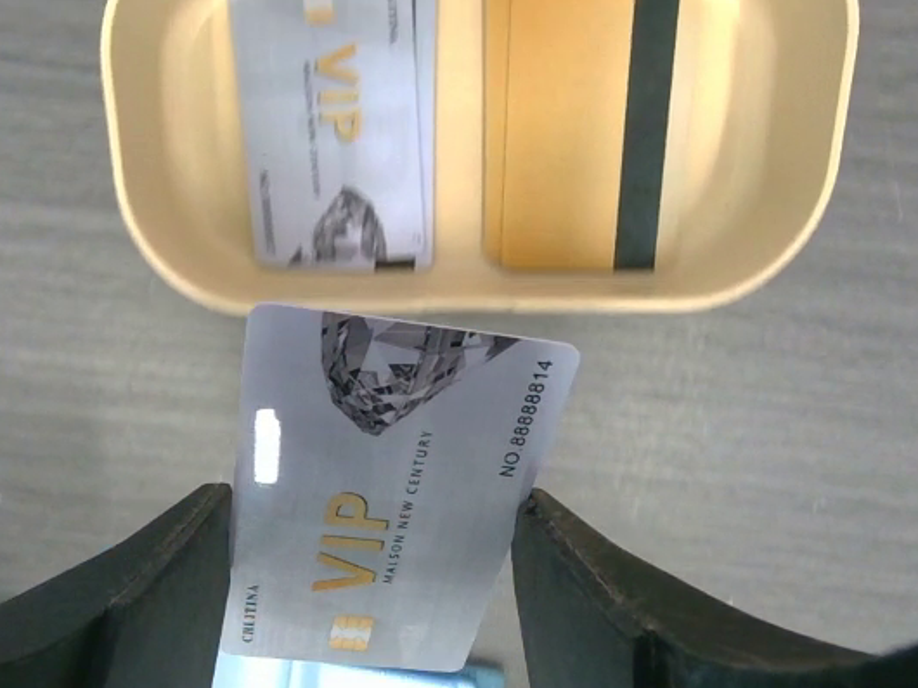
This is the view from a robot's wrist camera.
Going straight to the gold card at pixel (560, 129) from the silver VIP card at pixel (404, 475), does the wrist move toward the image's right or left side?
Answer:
right
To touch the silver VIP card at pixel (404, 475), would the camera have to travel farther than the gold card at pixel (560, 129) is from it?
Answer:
no
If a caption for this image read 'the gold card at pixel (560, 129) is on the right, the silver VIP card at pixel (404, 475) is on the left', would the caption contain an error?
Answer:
no
